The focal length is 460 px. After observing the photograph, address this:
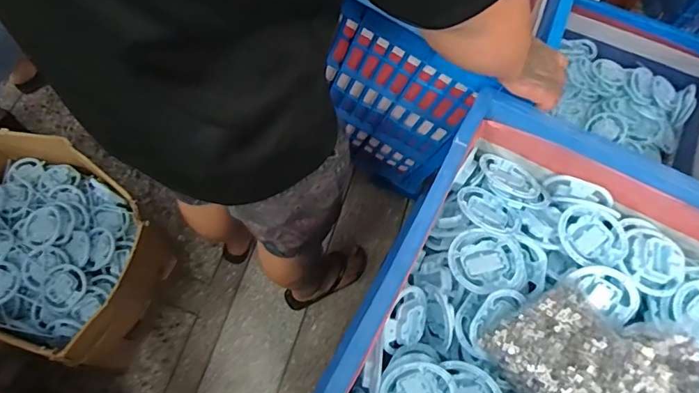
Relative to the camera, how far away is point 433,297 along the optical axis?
71.3 centimetres

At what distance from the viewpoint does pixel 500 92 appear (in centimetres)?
72.9

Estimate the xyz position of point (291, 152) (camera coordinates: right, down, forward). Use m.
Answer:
(-0.086, -0.063, 0.663)

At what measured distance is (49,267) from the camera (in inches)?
38.02

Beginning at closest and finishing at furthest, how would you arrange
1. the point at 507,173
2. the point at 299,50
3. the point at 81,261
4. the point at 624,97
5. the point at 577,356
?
the point at 299,50 < the point at 577,356 < the point at 507,173 < the point at 81,261 < the point at 624,97

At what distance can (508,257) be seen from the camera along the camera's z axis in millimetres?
727

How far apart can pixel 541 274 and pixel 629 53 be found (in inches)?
41.55

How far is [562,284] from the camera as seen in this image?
704 mm

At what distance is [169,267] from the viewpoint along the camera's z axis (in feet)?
3.953

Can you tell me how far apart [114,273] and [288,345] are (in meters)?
0.534

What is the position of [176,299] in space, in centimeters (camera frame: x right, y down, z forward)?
(-51.3, 30.6, 131.8)

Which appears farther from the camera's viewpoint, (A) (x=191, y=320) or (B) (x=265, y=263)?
(A) (x=191, y=320)

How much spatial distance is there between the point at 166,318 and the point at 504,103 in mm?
1069

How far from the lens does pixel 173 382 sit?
1252 mm

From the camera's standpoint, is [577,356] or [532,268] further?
[532,268]

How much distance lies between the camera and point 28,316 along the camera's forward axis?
981mm

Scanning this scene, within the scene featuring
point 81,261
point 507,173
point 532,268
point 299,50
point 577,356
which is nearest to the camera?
point 299,50

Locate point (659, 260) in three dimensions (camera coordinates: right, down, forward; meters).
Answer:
(0.446, 0.094, 0.728)

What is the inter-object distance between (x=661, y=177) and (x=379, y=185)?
0.864 metres

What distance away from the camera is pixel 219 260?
4.552 feet

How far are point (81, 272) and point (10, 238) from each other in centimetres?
20.7

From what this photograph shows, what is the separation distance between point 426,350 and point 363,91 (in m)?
0.468

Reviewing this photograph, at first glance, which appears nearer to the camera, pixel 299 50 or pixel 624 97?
pixel 299 50
